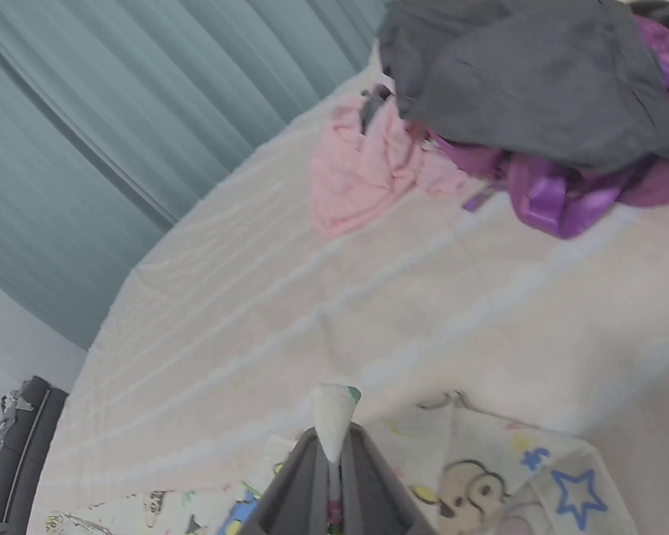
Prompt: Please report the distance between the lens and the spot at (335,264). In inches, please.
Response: The spot at (335,264) sits about 11.0 in away.

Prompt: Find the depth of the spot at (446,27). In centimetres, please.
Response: 19.2 cm or so.

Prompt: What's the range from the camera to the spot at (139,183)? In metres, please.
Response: The camera is 1.301 m from the spot at (139,183).

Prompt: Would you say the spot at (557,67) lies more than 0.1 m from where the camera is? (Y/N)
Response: Y

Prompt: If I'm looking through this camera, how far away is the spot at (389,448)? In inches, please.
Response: The spot at (389,448) sits about 5.0 in away.

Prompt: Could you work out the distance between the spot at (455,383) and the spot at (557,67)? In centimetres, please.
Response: Around 19.3 cm.

